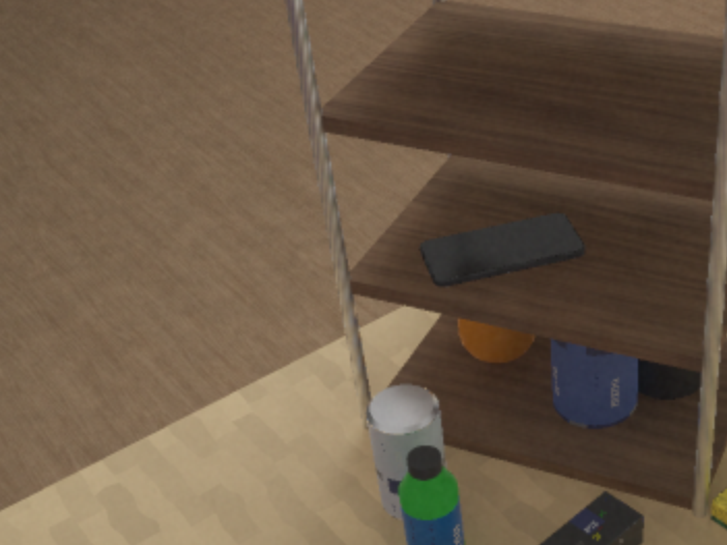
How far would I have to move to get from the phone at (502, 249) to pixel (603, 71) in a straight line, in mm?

193 mm

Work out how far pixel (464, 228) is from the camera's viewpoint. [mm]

1176 mm

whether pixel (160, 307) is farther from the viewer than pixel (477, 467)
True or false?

true

